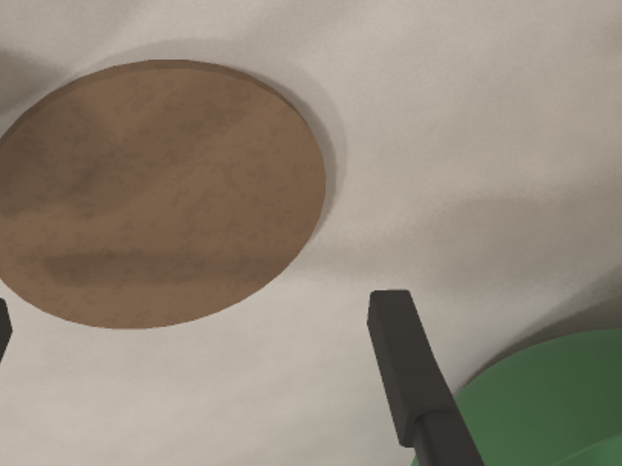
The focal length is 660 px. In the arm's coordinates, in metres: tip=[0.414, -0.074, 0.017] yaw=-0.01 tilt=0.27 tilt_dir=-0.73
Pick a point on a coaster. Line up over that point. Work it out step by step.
Coaster: at (150, 194)
Spot straight below the gripper: (172, 235)
Error right in the picture ≈ -0.005 m
Error up in the picture ≈ 0.016 m
Picture right, in the arm's axes = (cos(yaw), sin(yaw)) = (cos(-0.01), sin(-0.01)) = (1.000, -0.010)
Picture up, in the arm's axes = (-sin(yaw), cos(yaw)) = (0.010, 1.000)
Move = error right × picture right + error up × picture up = -0.005 × (1.000, -0.010) + 0.016 × (0.010, 1.000) = (-0.005, 0.016) m
Target = tip + move = (0.414, -0.074) + (-0.005, 0.016) = (0.409, -0.058) m
Length of the move = √((-0.005)² + 0.016²) = 0.017 m
Lined up before moving (within 0.02 m)? 0.017 < 0.02, so yes
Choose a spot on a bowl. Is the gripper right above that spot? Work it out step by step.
Bowl: at (552, 404)
Spot straight below the gripper: (172, 235)
Error right in the picture ≈ 0.110 m
Error up in the picture ≈ -0.066 m
Picture right, in the arm's axes = (cos(yaw), sin(yaw)) = (cos(-0.01), sin(-0.01)) = (1.000, -0.010)
Picture up, in the arm's axes = (-sin(yaw), cos(yaw)) = (0.010, 1.000)
Move = error right × picture right + error up × picture up = 0.110 × (1.000, -0.010) + (-0.066) × (0.010, 1.000) = (0.109, -0.067) m
Target = tip + move = (0.414, -0.074) + (0.109, -0.067) = (0.523, -0.141) m
Length of the move = √(0.109² + (-0.067)²) = 0.128 m
Lined up (within 0.02 m)? 0.128 ≥ 0.02, so no
